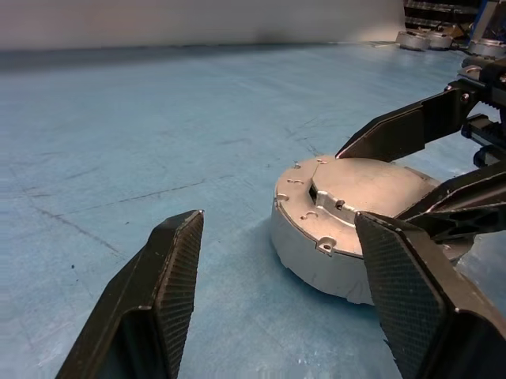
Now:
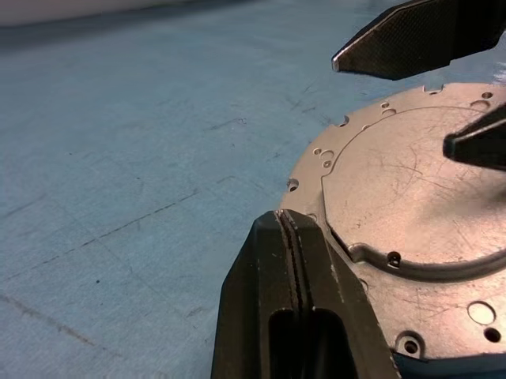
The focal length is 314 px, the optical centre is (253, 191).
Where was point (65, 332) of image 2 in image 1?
[104, 245]
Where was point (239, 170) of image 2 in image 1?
[237, 172]
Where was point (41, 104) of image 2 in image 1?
[97, 110]
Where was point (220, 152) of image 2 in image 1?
[225, 159]
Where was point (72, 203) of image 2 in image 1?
[115, 176]
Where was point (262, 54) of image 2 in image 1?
[274, 95]
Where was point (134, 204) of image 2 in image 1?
[158, 183]
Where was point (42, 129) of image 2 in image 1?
[97, 126]
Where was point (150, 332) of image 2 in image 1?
hidden
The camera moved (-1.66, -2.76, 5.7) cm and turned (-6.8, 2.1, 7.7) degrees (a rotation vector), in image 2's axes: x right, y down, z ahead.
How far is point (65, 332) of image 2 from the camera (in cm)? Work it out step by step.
Match in image 1: (104, 245)
Lens distortion: small
With the camera's turn undone = (104, 245) rotated by (6.8, -2.1, -7.7) degrees = (99, 228)
Shift in y = 228 - 332 = -104 px
Pixels from centre = 228 - 191 = 37 px
Depth = (focal length × move down - pixels from centre × move ahead) / shift = (314 × (-2.76) - 37 × 5.7) / (-104) = (-866.64 - 210.9) / (-104) = -1077.54 / (-104) = 10.4 cm
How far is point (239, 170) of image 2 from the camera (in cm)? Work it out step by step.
Match in image 1: (237, 172)
Lens distortion: small
With the camera's turn undone = (237, 172) rotated by (6.8, -2.1, -7.7) degrees = (220, 137)
Shift in y = 137 - 170 = -33 px
Pixels from centre = 137 - 191 = -54 px
Depth = (focal length × move down - pixels from centre × move ahead) / shift = (314 × (-2.76) - (-54) × 5.7) / (-33) = (-866.64 - (-307.8)) / (-33) = -558.84 / (-33) = 16.9 cm
